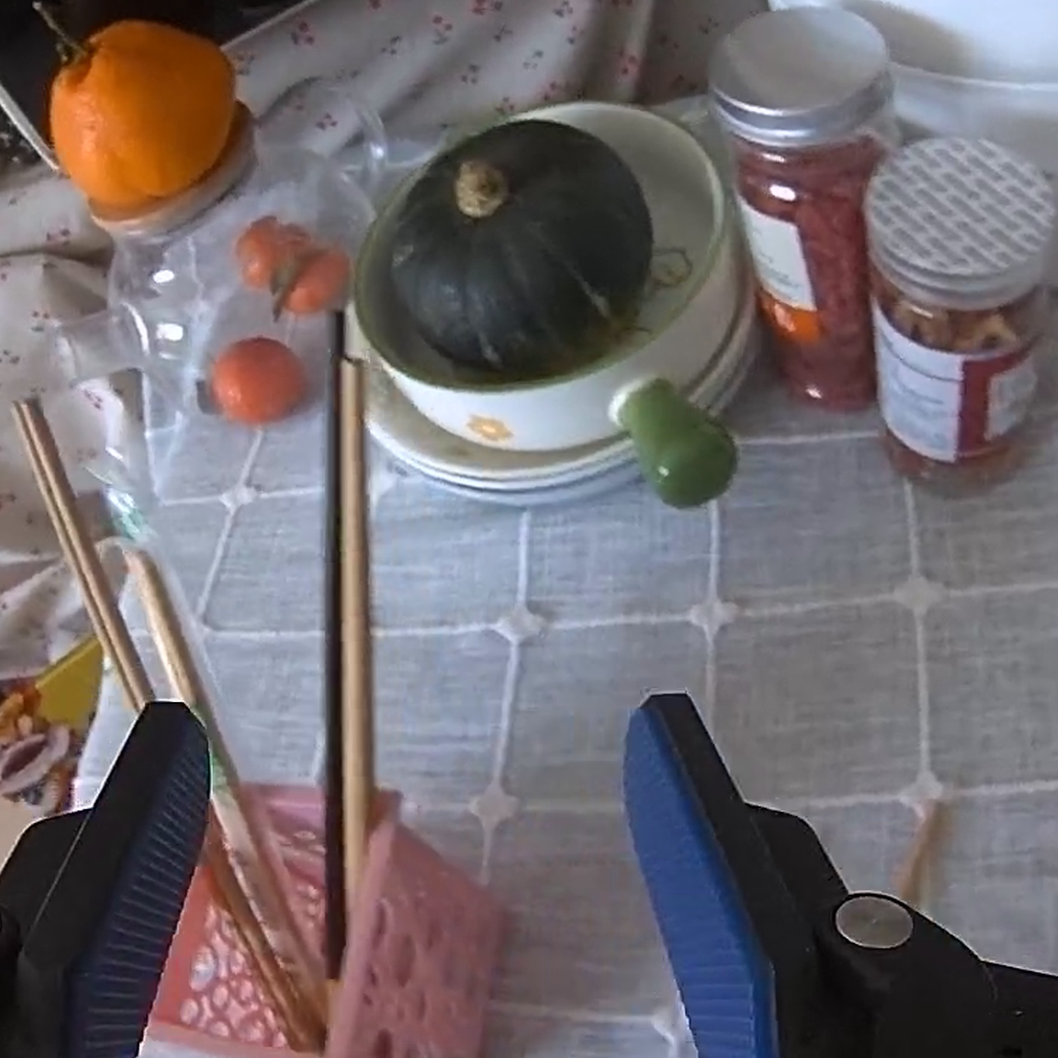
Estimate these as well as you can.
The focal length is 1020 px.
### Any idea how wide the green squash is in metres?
Roughly 0.096 meters.

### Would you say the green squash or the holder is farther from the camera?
The green squash, I'd say.

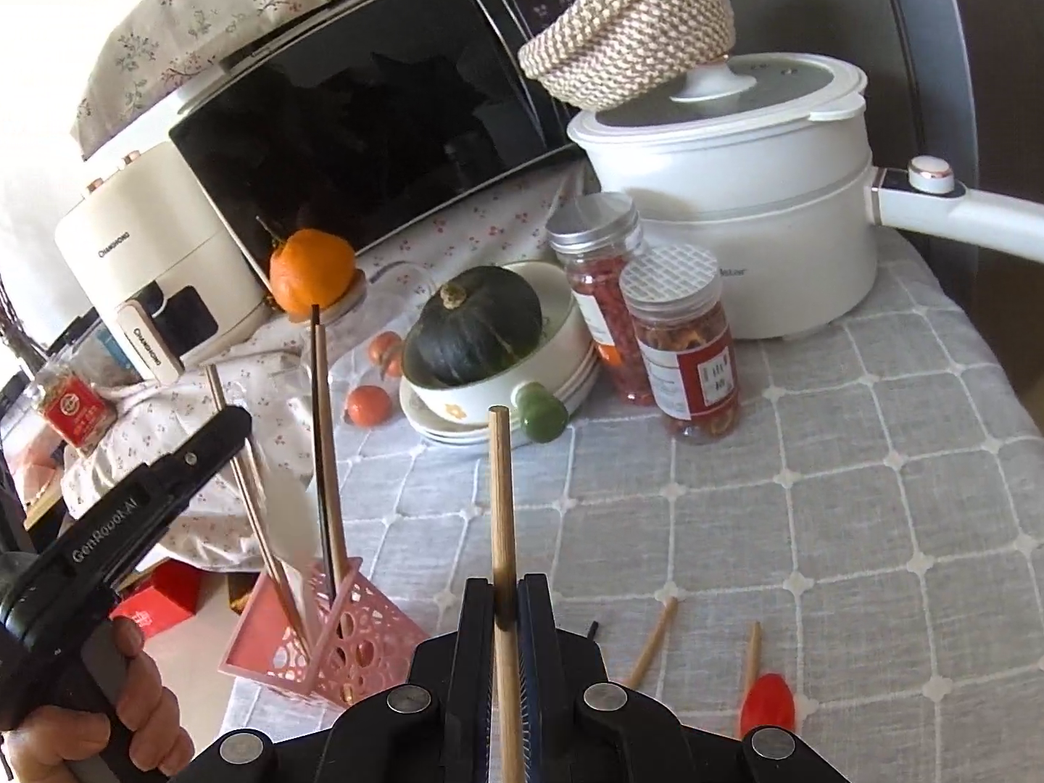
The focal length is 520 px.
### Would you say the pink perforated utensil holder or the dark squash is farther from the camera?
The dark squash, I'd say.

